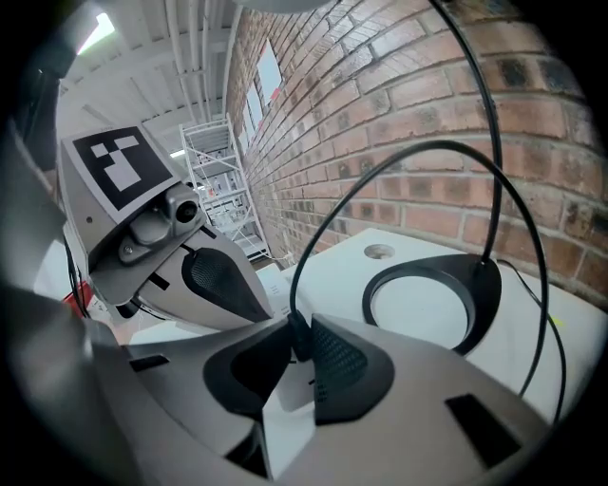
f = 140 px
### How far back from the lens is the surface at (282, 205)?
~89 centimeters.

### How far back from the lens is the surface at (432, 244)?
~22 centimeters.

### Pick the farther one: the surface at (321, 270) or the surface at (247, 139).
The surface at (247, 139).

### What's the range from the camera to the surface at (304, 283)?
~22 centimeters.

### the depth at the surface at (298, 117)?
~42 centimeters.

